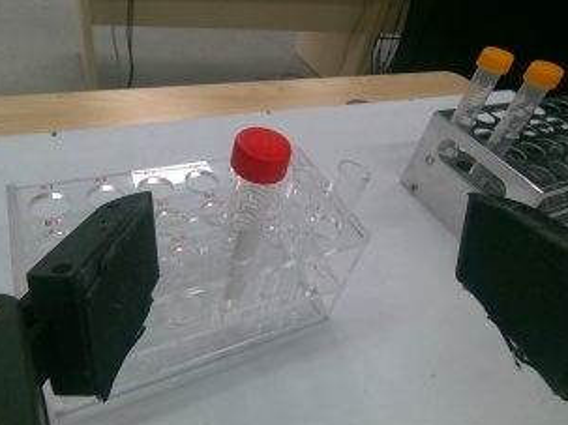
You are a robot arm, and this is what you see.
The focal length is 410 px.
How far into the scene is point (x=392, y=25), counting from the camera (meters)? about 1.77 meters
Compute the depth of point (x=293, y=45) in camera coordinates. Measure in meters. about 2.45 meters
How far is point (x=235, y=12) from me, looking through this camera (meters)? about 1.49 meters
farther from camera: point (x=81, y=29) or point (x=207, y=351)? point (x=81, y=29)
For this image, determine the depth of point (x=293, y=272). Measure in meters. about 0.21 meters
